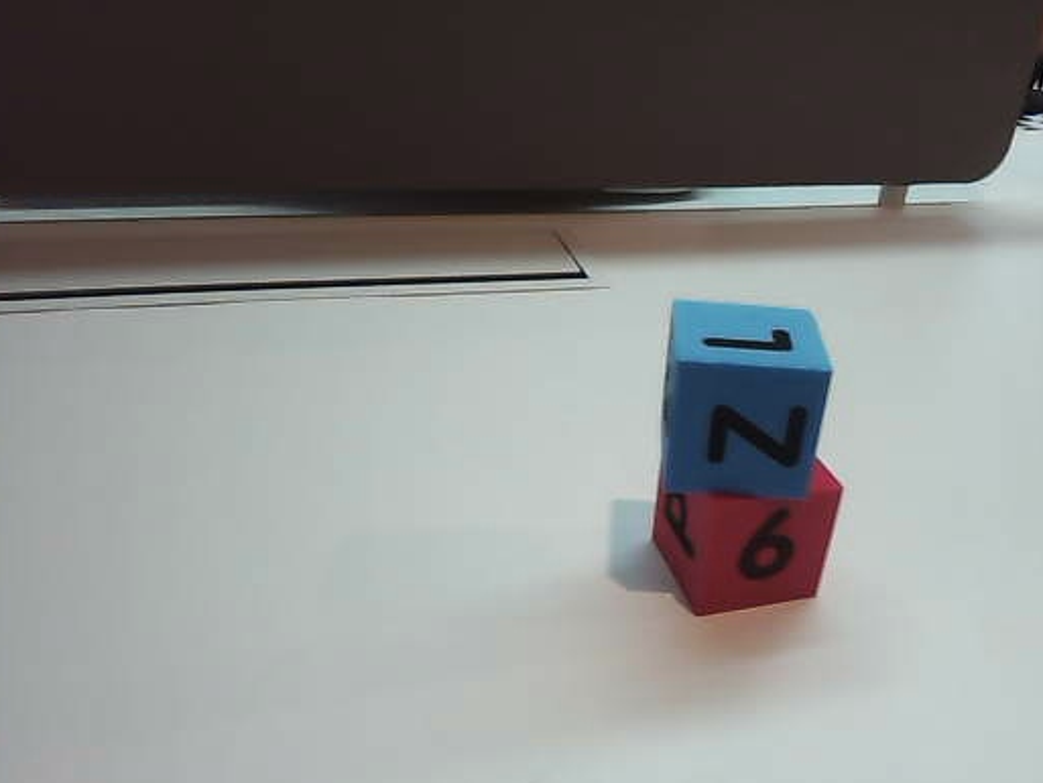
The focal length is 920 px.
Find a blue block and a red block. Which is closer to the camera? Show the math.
Blue block: pixel (751, 369), depth ≈ 29.1 cm
Red block: pixel (737, 550), depth ≈ 32.7 cm
Comparison: 29.1 < 32.7
Closer to the camera: blue block
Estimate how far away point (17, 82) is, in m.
0.572
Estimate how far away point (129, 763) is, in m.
0.266
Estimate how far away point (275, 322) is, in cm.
52.1
